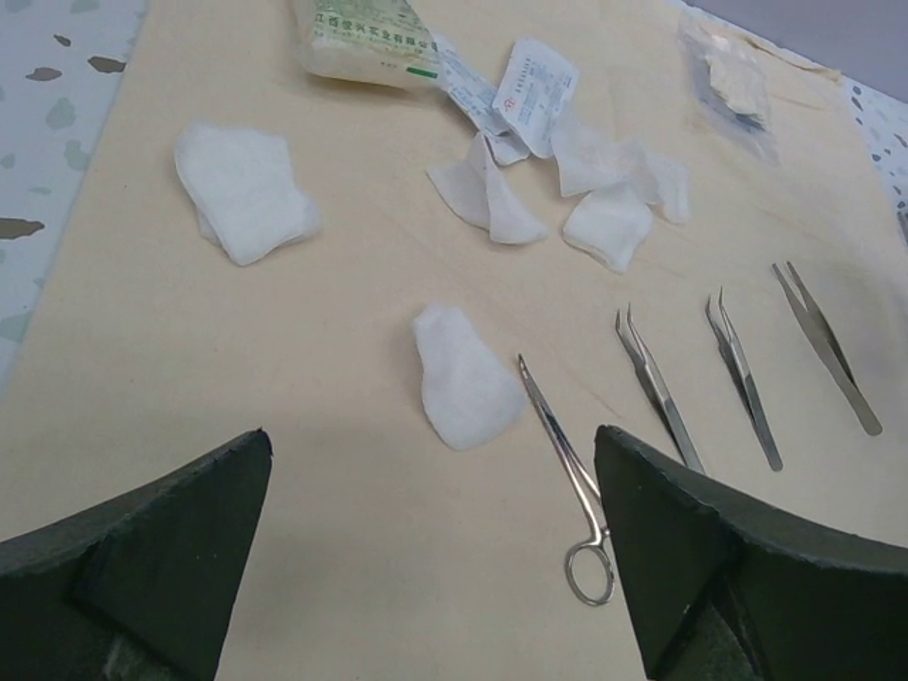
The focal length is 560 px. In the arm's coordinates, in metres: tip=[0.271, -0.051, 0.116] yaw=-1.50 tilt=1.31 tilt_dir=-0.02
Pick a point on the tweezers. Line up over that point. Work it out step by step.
Tweezers: at (729, 344)
Where the gripper would land: (361, 503)
Offset right in the picture ≈ 0.231 m
Offset up in the picture ≈ 0.115 m
Picture right, in the arm's axes = (cos(yaw), sin(yaw)) = (cos(-1.50), sin(-1.50)) = (0.071, -0.997)
Picture up, in the arm's axes = (-sin(yaw), cos(yaw)) = (0.997, 0.071)
Move = offset right * picture right + offset up * picture up = 0.231 * (0.071, -0.997) + 0.115 * (0.997, 0.071) = (0.131, -0.222) m
Target = tip + move = (0.271, -0.051) + (0.131, -0.222) = (0.402, -0.273) m
Distance to move = sqrt(0.131^2 + (-0.222)^2) = 0.258 m
Already lined up (within 0.02 m)? 0.258 >= 0.02, so no
